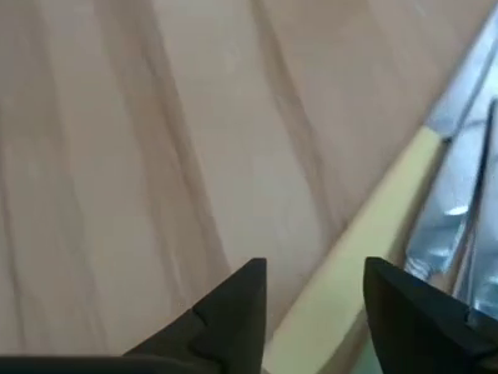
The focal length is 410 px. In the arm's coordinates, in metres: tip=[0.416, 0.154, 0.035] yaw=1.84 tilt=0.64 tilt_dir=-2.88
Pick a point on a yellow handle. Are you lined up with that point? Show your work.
Yellow handle: at (318, 320)
Going straight down, the gripper lands at: (303, 284)
Error right in the picture ~ 0.005 m
Error up in the picture ~ -0.013 m
Picture right, in the arm's axes = (cos(yaw), sin(yaw)) = (cos(1.84), sin(1.84)) = (-0.266, 0.964)
Picture up, in the arm's axes = (-sin(yaw), cos(yaw)) = (-0.964, -0.266)
Move = error right * picture right + error up * picture up = 0.005 * (-0.266, 0.964) + (-0.013) * (-0.964, -0.266) = (0.011, 0.008) m
Target = tip + move = (0.416, 0.154) + (0.011, 0.008) = (0.427, 0.162) m
Length of the move = sqrt(0.011**2 + 0.008**2) = 0.014 m
Lined up (within 0.02 m)? 0.014 < 0.02, so yes
